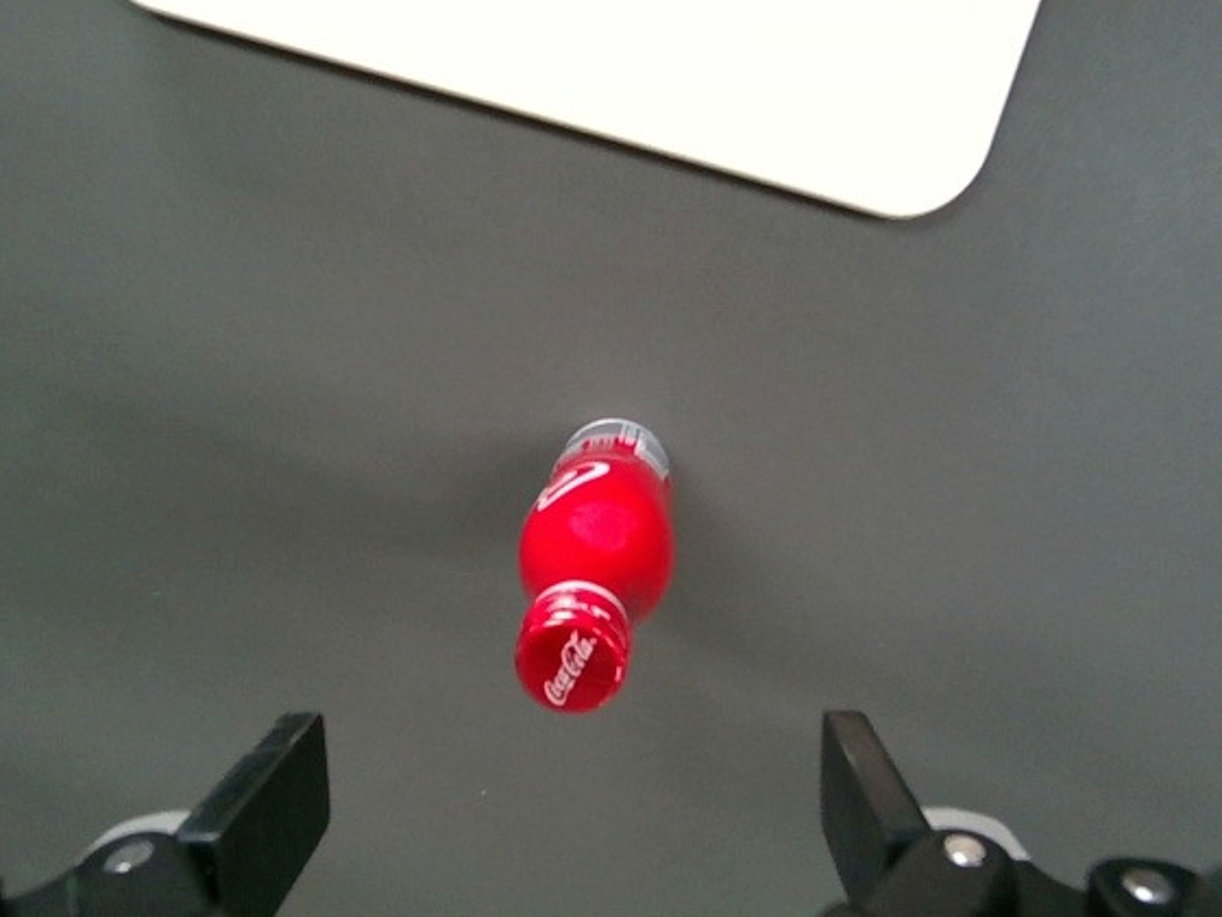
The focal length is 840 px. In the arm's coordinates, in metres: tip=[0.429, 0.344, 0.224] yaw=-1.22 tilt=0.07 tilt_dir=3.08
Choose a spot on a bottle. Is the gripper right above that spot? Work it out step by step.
Bottle: pixel (595, 536)
Spot straight below the gripper: (598, 538)
Error right in the image ~ -0.001 m
Error up in the image ~ 0.000 m
Image right, in the arm's axes = (cos(yaw), sin(yaw)) = (cos(-1.22), sin(-1.22)) = (0.344, -0.939)
Image up, in the arm's axes = (-sin(yaw), cos(yaw)) = (0.939, 0.344)
Move = error right * image right + error up * image up = -0.001 * (0.344, -0.939) + 0.000 * (0.939, 0.344) = (0.000, 0.001) m
Goal = tip + move = (0.429, 0.344) + (0.000, 0.001) = (0.429, 0.345) m
Length of the move = sqrt(0.000**2 + 0.001**2) = 0.001 m
Lined up (within 0.02 m)? 0.001 < 0.02, so yes
